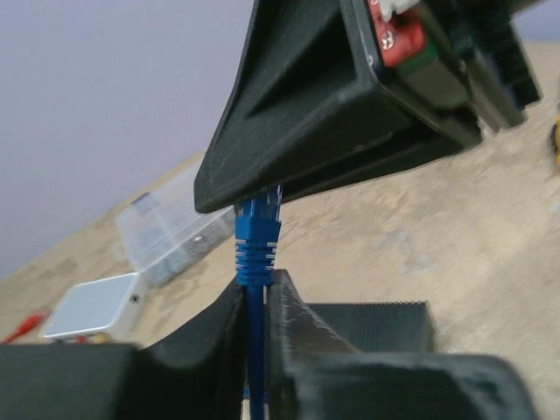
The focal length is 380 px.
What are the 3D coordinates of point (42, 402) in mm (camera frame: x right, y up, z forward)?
(-19, -15, 30)

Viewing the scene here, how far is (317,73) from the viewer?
0.098 m

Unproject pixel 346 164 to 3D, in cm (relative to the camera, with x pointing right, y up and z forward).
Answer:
(1.9, 1.3, 10.9)

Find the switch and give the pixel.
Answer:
[380,324]

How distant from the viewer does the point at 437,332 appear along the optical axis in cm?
24.9

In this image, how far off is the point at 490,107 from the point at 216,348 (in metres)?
0.085

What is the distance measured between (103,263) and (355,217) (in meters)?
0.339

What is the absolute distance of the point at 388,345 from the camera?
22.9cm

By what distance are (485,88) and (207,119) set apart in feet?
1.951

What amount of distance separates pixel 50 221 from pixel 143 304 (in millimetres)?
310

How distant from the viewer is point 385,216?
350 mm

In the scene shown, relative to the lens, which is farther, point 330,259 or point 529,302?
point 330,259

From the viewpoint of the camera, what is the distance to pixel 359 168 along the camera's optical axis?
10.8 centimetres

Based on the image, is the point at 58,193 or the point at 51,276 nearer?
the point at 51,276

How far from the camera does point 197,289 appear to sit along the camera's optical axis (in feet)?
1.254

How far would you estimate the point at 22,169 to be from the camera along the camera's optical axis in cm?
55.3

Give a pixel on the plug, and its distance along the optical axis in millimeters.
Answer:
(258, 229), 117 millimeters

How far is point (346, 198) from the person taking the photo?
395mm

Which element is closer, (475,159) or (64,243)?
(475,159)

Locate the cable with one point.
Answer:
(255,337)
